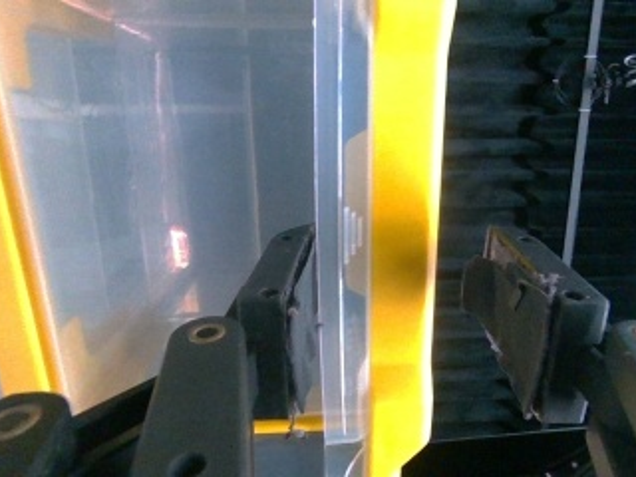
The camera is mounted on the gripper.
Query: Please identify which of the spot at pixel (601, 187) and the spot at pixel (410, 88) is nearest the camera.
Result: The spot at pixel (410, 88)
Query: Is the spot at pixel (625, 378) farther from the camera than the spot at pixel (384, 277), or is it the other way around?
Result: The spot at pixel (384, 277)
Query: Report the depth value at the spot at pixel (517, 126).
Result: 185.0 cm
